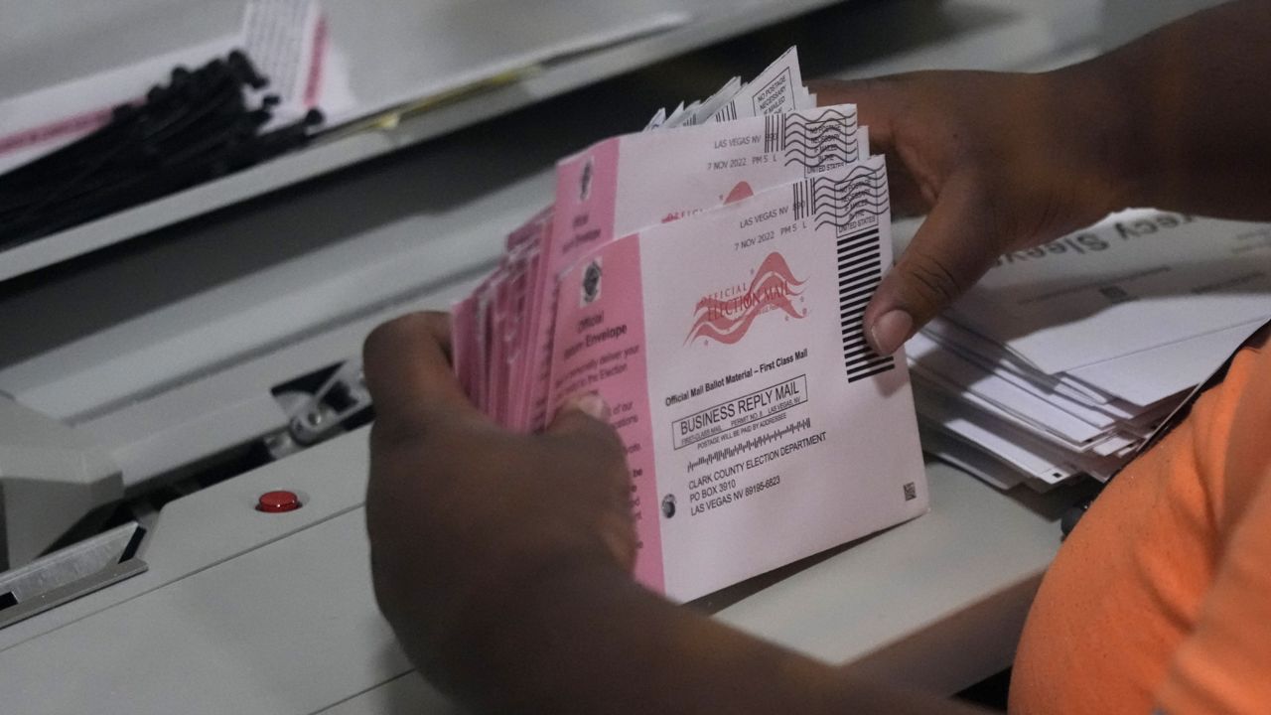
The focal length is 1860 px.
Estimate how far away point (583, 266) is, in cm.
66.3
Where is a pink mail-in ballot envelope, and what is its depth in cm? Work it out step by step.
Pixel: (748, 379)
Endpoints: (744, 200), (752, 574)
Size in pixels = √((752 − 744)² + (574 − 200)²) = 374 px
Actual size ≈ 14.5 cm
Depth = focal length × actual size / size in pixels = 1860 × 14.5 / 374 = 72.1 cm
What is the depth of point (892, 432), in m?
0.763
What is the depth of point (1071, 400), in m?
0.781
